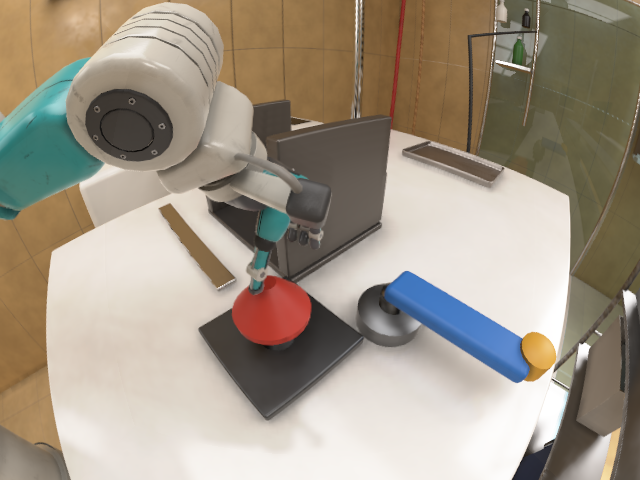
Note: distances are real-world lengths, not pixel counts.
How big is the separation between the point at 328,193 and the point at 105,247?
472 mm

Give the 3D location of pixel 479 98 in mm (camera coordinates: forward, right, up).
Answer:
(1549, 1141, 1012)

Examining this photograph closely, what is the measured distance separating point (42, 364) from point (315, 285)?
1.768 metres

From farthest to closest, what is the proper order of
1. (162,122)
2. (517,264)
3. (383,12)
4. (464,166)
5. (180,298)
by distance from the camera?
(383,12), (464,166), (517,264), (180,298), (162,122)

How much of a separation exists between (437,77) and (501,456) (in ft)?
7.332

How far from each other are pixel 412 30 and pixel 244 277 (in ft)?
7.476

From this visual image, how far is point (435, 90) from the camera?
1770 mm

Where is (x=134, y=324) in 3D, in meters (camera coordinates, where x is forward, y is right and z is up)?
(0.259, -0.216, -0.099)

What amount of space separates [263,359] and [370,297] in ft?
0.398

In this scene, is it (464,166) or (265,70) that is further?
(265,70)

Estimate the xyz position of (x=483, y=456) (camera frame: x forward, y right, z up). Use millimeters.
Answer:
(148, 136, -180)

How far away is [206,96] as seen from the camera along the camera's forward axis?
8.3cm

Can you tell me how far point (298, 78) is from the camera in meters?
1.371

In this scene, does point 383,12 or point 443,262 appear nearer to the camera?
point 443,262

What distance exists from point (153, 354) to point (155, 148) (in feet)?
0.784

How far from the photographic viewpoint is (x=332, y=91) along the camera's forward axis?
5.202 feet

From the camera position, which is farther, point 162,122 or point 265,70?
point 265,70

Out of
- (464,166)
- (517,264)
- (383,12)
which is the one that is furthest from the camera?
(383,12)

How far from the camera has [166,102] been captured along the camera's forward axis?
0.071m

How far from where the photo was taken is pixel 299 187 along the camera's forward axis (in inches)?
3.38

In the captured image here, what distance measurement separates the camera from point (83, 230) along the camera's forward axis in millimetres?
905

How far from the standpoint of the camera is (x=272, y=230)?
0.168 metres

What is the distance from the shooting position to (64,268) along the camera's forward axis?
1.069 feet
